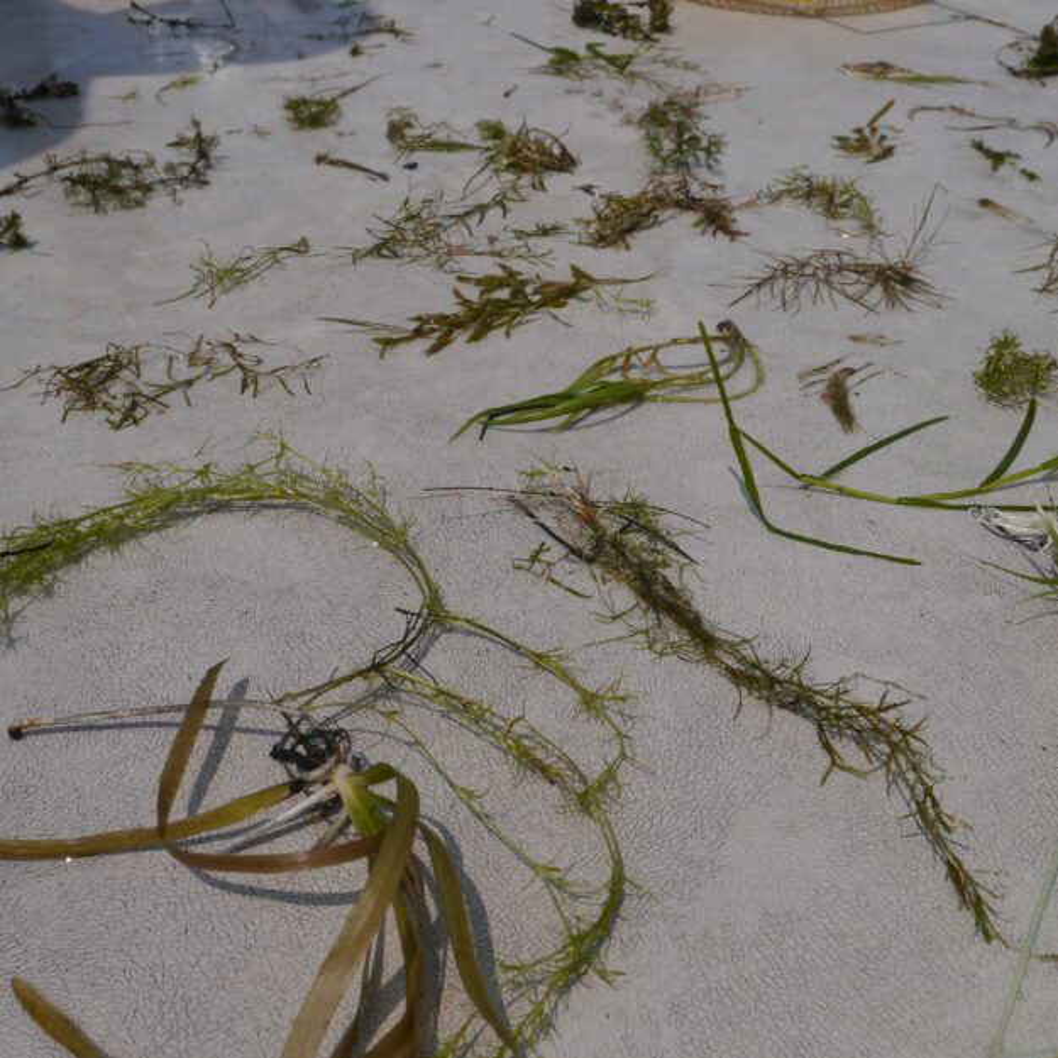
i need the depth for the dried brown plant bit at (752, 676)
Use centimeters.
57.0 centimeters

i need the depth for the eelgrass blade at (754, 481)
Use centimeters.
63.5 centimeters

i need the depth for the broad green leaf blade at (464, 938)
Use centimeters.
46.9 centimeters

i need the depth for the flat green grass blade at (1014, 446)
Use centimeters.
61.1 centimeters

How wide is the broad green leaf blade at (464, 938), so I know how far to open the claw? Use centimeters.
0.8 centimeters

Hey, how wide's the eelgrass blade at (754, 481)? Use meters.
0.005 meters

